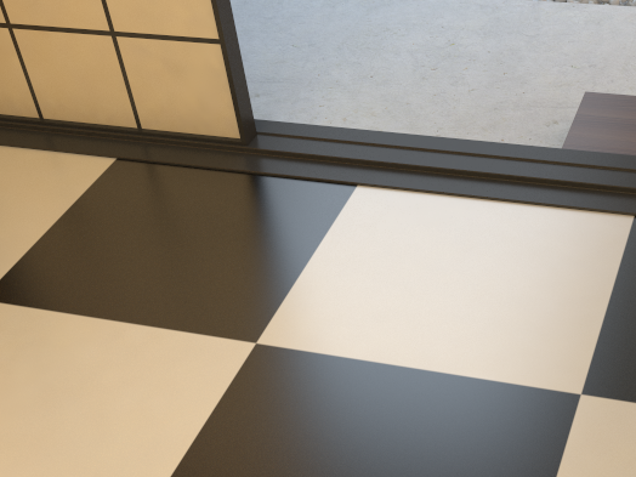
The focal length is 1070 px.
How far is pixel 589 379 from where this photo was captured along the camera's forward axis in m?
1.95

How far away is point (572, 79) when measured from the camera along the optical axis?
319 centimetres

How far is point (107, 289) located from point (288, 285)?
40 centimetres

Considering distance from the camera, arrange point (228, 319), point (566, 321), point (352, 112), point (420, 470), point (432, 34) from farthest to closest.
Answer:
point (432, 34), point (352, 112), point (228, 319), point (566, 321), point (420, 470)

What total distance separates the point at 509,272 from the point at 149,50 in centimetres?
109

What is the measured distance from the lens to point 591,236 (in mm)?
2320

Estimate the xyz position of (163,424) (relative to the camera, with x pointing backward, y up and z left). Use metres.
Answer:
(-2.02, -0.35, 0.29)

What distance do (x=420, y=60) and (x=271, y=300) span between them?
1.38 metres

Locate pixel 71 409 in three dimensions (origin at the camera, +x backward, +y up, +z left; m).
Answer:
(-2.09, -0.33, 0.47)

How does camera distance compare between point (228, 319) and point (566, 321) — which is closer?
point (566, 321)

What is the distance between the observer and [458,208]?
2478mm

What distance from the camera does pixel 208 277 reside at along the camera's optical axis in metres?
2.38

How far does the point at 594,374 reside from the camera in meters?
1.96

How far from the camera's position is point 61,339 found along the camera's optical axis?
7.46 ft

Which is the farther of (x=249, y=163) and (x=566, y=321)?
(x=249, y=163)

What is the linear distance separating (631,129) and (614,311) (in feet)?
2.55

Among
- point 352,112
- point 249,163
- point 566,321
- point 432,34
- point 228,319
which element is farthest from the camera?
point 432,34

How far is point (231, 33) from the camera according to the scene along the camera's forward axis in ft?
8.74

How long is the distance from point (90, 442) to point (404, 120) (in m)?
1.48

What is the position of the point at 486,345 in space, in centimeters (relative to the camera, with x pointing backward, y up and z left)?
(-207, -21, -33)

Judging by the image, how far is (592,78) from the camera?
3178 millimetres

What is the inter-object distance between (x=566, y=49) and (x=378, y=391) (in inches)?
68.0

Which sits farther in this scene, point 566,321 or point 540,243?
point 540,243
